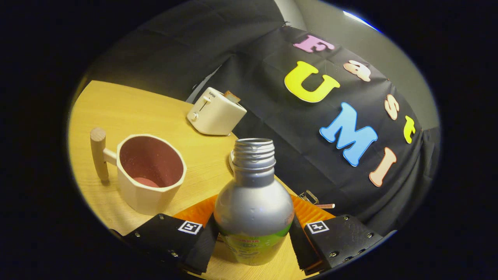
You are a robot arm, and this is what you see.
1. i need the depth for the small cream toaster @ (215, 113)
Roughly 39 centimetres from the viewpoint.
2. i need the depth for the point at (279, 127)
Roughly 68 centimetres from the viewpoint.
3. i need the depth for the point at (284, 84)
Roughly 68 centimetres from the viewpoint.
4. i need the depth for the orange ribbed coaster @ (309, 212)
Roughly 9 centimetres from the viewpoint.
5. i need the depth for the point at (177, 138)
Roughly 31 centimetres from the viewpoint.
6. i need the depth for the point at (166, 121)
Roughly 33 centimetres from the viewpoint.
